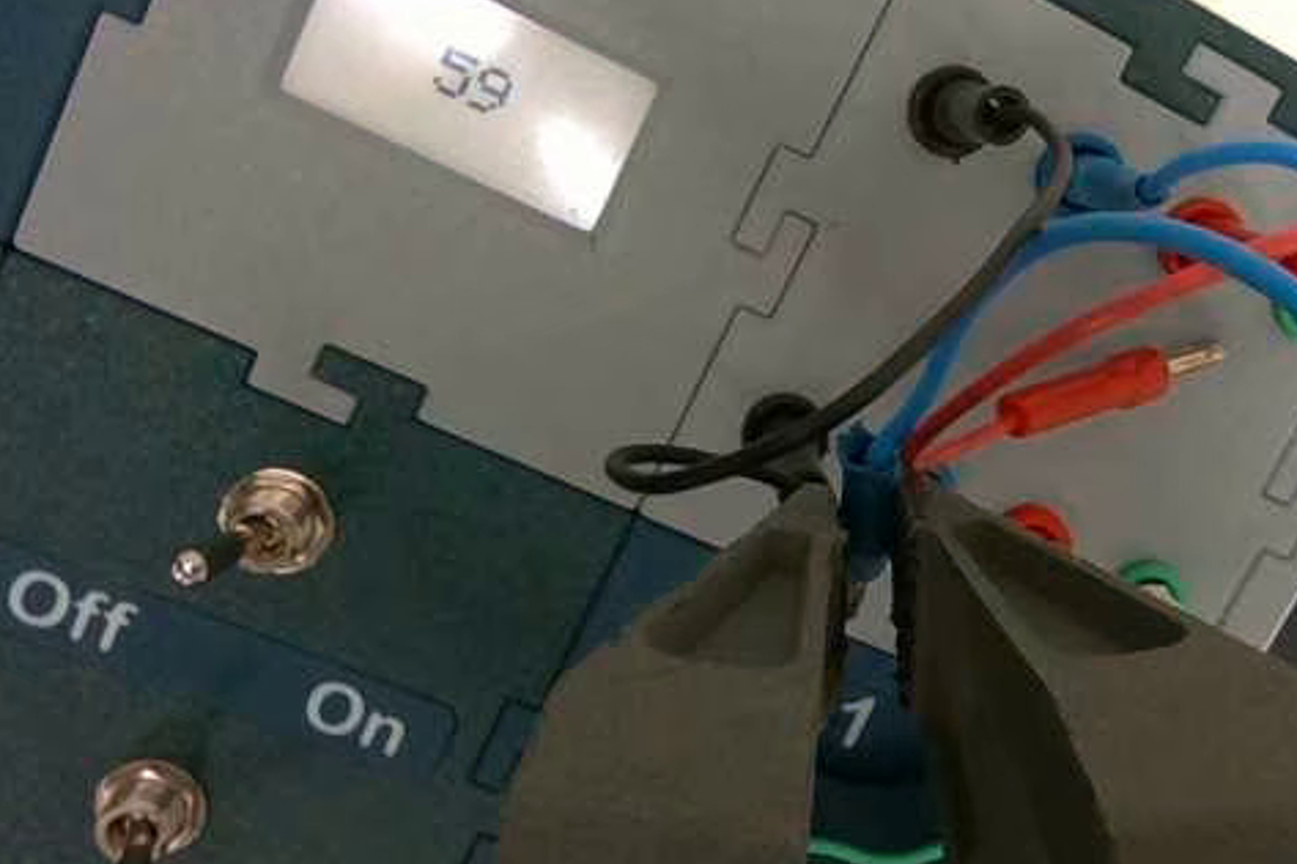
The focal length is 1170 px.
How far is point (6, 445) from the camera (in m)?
0.174
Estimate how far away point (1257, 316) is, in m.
0.192
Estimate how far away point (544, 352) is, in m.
0.181
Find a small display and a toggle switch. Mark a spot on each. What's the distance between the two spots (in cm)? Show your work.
Small display: at (423, 58), depth ≈ 17.1 cm
Toggle switch: at (278, 522), depth ≈ 17.5 cm
Offset across the image ≈ 7.3 cm
Depth offset = 17.5 - 17.1 = 0.4 cm
Straight-line distance = √(offset across the image² + depth offset²) = √(7.3² + 0.4²) = 7.3 cm
